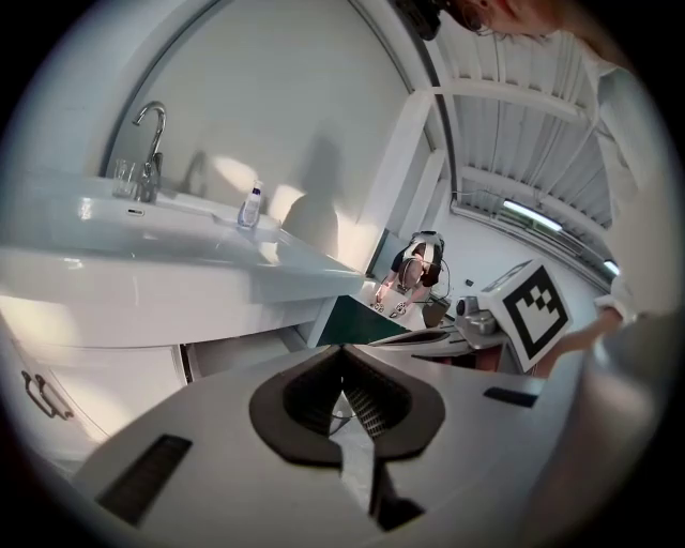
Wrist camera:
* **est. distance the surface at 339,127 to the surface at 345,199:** 18.4 in
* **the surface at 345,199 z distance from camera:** 42.8 in
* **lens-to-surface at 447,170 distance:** 77.8 in
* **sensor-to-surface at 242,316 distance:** 8.7 in
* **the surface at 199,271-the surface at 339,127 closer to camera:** the surface at 199,271
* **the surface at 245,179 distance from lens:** 23.3 in
